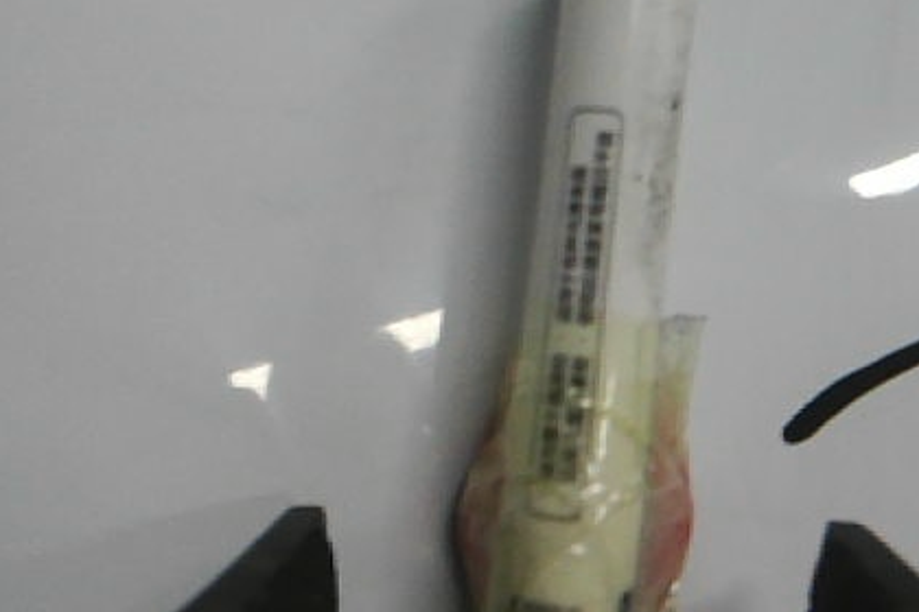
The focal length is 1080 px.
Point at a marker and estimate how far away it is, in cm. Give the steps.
Pixel: (578, 436)
Edges: (517, 354), (654, 371)
Size in the image = √((654 − 517)² + (371 − 354)²) = 138 px
Actual size ≈ 1.5 cm
Distance = focal length × actual size ÷ size in the image = 1080 × 1.5 ÷ 138 = 11.7 cm
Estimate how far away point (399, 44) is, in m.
0.123
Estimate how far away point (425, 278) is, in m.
0.126
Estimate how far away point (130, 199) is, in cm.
11.4
